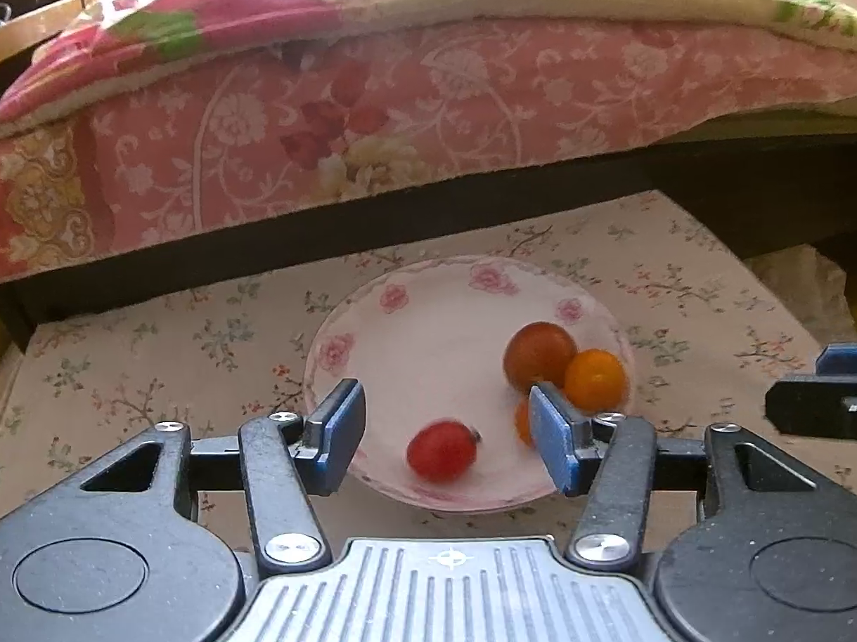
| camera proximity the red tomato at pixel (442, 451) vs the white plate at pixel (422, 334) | The red tomato |
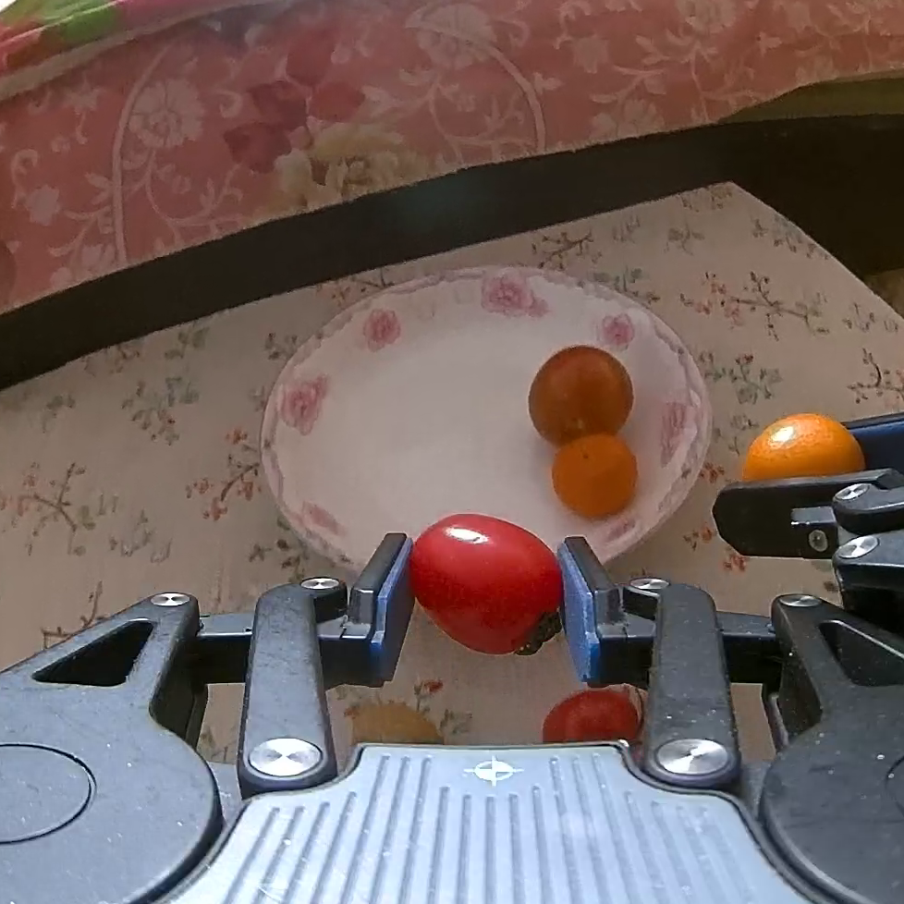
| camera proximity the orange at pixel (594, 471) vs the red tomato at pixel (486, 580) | The red tomato |
